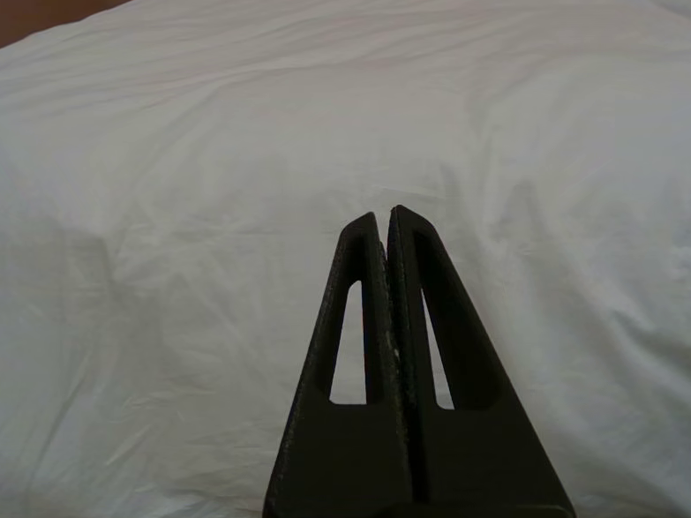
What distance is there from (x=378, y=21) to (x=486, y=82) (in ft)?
1.002

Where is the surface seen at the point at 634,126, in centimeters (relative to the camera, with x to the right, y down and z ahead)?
(23.8, -11.0, 47.7)

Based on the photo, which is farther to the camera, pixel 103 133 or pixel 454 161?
pixel 103 133

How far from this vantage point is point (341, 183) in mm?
464

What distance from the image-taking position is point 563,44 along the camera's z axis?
24.79 inches

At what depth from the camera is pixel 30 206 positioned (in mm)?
479

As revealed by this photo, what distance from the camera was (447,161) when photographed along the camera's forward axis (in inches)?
18.22

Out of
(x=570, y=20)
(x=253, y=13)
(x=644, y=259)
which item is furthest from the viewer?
(x=253, y=13)

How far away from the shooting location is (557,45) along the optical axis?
62.2 centimetres

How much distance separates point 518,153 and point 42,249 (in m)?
0.402

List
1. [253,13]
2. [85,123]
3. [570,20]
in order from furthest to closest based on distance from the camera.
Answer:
[253,13]
[570,20]
[85,123]

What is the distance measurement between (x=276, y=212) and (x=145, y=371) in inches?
7.01

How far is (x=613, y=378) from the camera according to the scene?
0.446 m

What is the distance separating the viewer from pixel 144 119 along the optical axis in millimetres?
538

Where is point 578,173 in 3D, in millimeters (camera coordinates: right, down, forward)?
(185, -68, 459)

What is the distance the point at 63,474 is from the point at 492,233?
1.388ft

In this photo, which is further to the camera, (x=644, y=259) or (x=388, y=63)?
(x=388, y=63)

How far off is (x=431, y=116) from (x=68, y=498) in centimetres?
46.6

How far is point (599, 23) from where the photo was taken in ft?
2.336

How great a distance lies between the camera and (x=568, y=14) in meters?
0.769

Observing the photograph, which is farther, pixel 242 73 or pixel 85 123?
pixel 242 73

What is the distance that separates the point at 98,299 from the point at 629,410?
17.15 inches

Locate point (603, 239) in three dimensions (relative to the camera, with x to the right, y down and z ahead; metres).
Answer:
(0.199, -0.015, 0.446)
